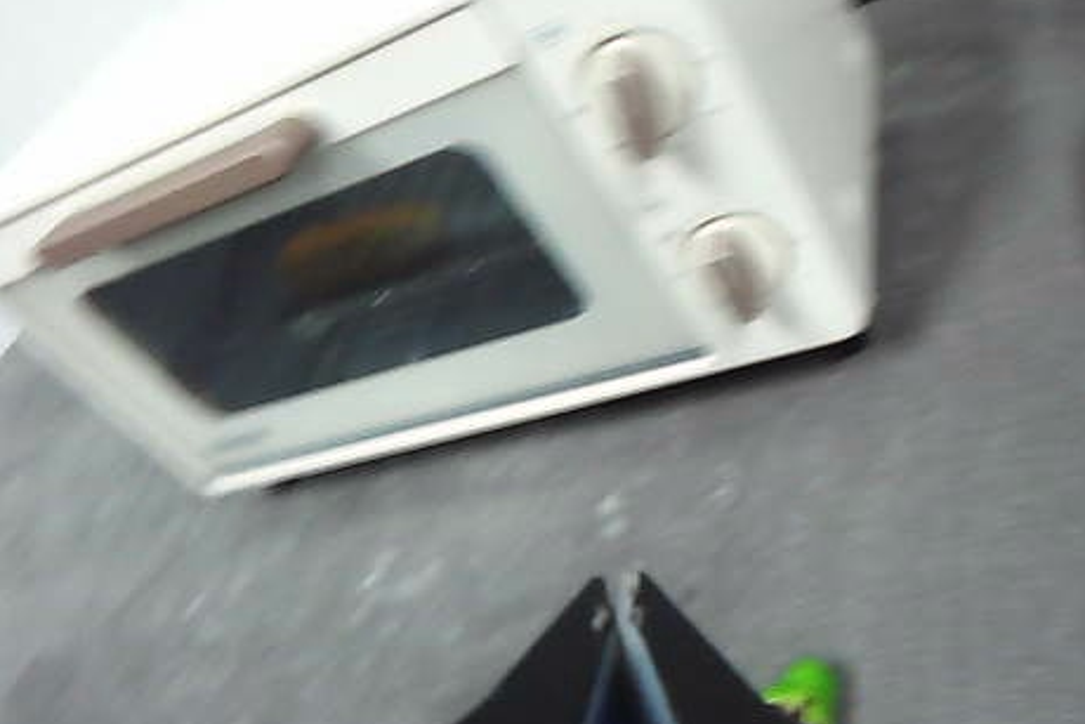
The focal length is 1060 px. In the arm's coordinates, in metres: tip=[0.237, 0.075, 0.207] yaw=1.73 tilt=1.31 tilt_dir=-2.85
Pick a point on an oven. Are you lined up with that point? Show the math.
Oven: at (437, 237)
Going straight down, the gripper lands: below the image
Gap right in the image ≈ -0.105 m
Gap up in the image ≈ 0.268 m
Image right, in the arm's axes = (cos(yaw), sin(yaw)) = (cos(1.73), sin(1.73)) = (-0.159, 0.987)
Image up, in the arm's axes = (-sin(yaw), cos(yaw)) = (-0.987, -0.159)
Move = gap right × image right + gap up × image up = -0.105 × (-0.159, 0.987) + 0.268 × (-0.987, -0.159) = (-0.248, -0.146) m
Target = tip + move = (0.237, 0.075) + (-0.248, -0.146) = (-0.011, -0.071) m
Distance to move = √((-0.248)² + (-0.146)²) = 0.288 m
Lined up (within 0.02 m)? 0.288 ≥ 0.02, so no
